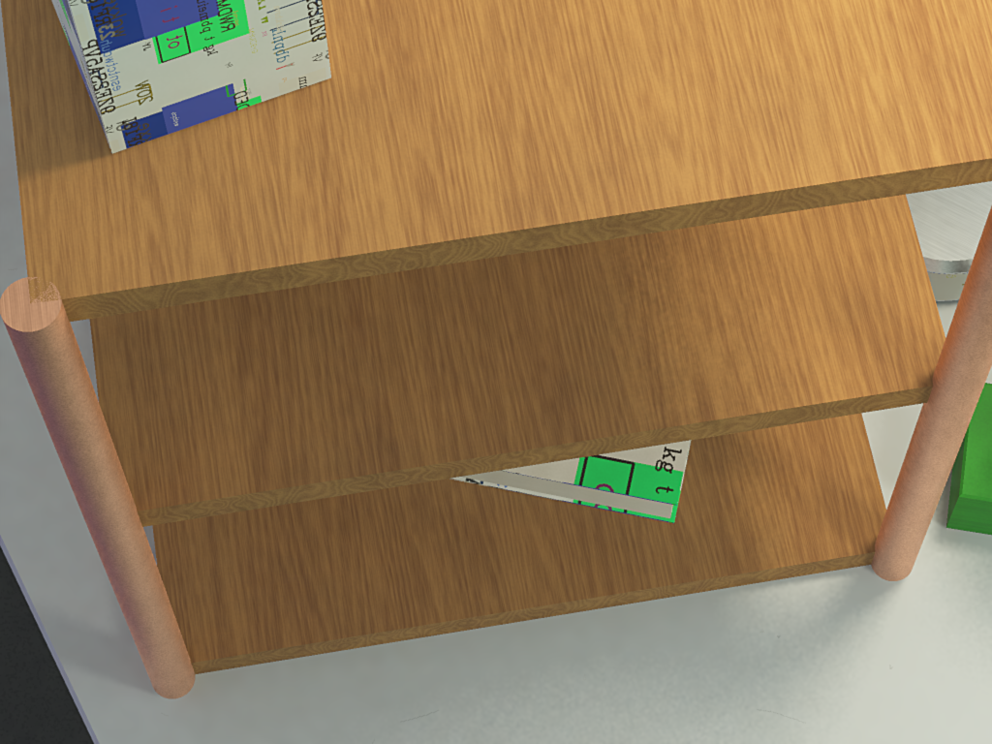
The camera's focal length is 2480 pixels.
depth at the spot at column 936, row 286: 111 cm
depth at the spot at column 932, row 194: 112 cm
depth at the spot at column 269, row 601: 105 cm
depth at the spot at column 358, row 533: 107 cm
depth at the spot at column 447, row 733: 104 cm
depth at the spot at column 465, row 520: 107 cm
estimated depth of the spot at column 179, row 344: 92 cm
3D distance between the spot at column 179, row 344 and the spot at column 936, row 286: 37 cm
